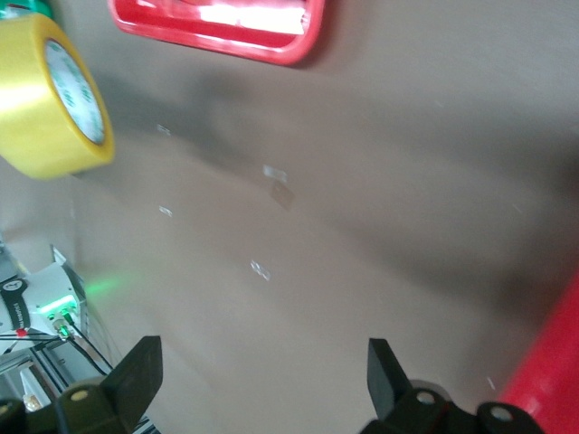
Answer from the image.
Input: Which object lies further away from the lens, the surface at (323,214) or the surface at (113,348)?
Output: the surface at (113,348)
Input: How far off is the surface at (393,389) from whoever took this picture, in inches? Roughly is fine. Don't use digits.
Output: four inches
Input: Give an estimate of the distance between the surface at (171,372) and the surface at (527,310). I need it in inches. Roughly is fine. Don't use digits.
Output: twenty-six inches
Input: Of the surface at (171,372) and the surface at (560,216), is the latter farther from the camera? Yes or no?
Output: no
